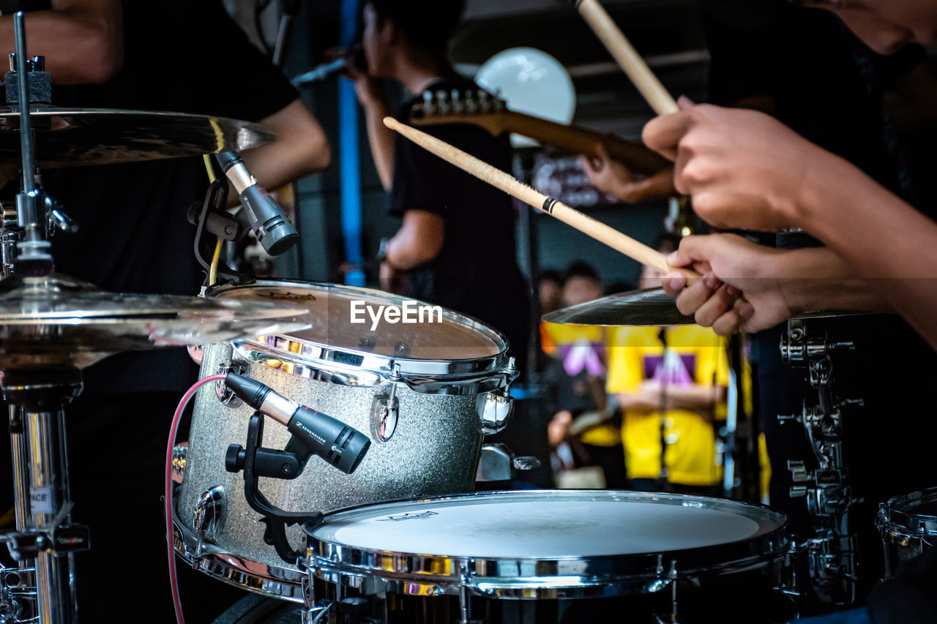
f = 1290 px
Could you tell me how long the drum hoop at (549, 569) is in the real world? around 13.6 inches
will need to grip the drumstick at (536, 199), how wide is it around 0.5 inches
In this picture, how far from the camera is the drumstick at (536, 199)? around 45.4 inches
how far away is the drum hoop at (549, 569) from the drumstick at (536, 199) around 14.3 inches
